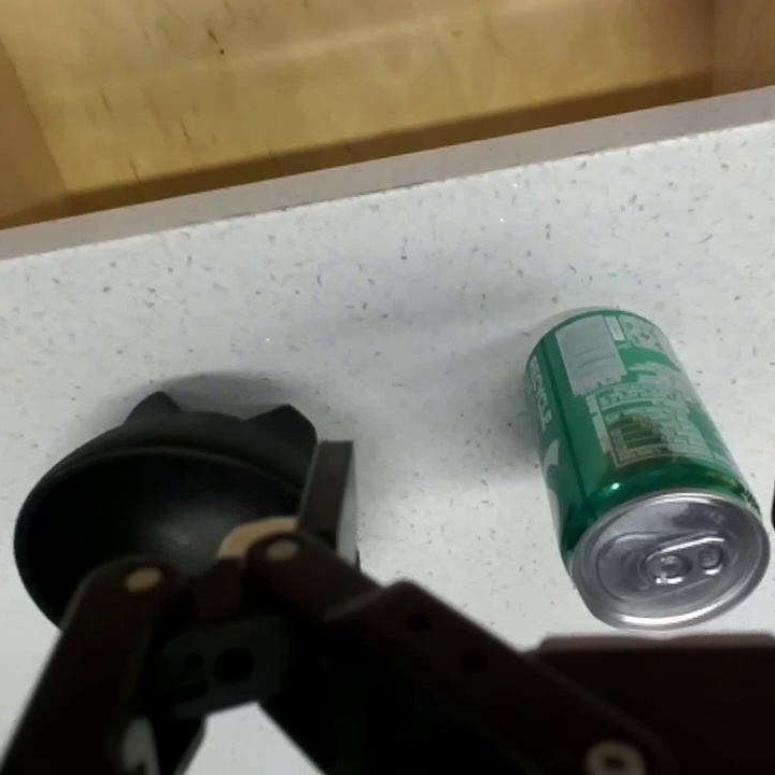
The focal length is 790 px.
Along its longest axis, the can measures 4.3 inches.
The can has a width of 2.1 inches.
